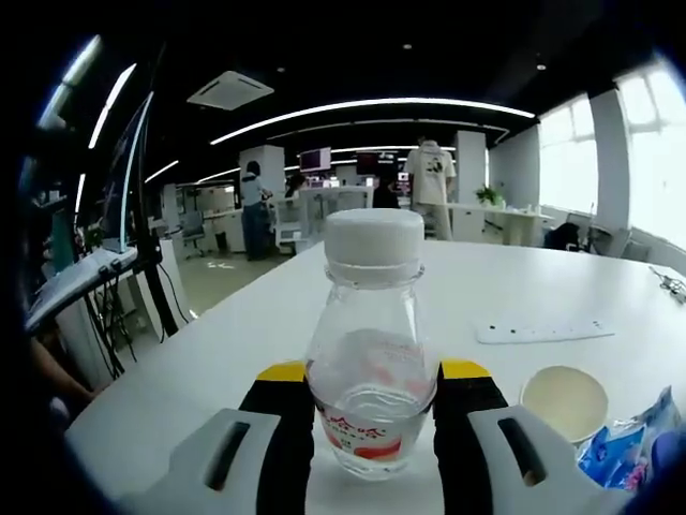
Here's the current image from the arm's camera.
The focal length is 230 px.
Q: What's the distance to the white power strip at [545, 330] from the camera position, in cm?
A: about 25.6 cm
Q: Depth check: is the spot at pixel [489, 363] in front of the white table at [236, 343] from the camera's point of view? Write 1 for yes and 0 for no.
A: 1
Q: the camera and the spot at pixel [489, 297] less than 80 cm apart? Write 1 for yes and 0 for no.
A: 1
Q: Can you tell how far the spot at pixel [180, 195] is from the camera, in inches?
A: about 153.2 in
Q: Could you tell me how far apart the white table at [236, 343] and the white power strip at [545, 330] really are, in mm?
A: about 453 mm
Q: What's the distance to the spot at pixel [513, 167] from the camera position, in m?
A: about 4.024 m
